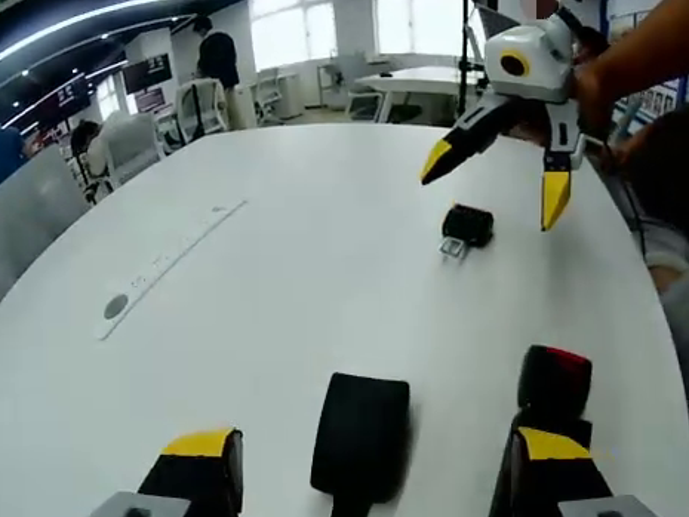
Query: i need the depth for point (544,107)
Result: 225 millimeters.
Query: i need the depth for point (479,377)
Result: 197 millimeters.
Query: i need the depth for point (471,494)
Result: 134 millimeters.
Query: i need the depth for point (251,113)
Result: 3375 millimeters.
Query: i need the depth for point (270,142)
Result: 743 millimeters.
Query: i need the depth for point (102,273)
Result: 386 millimeters.
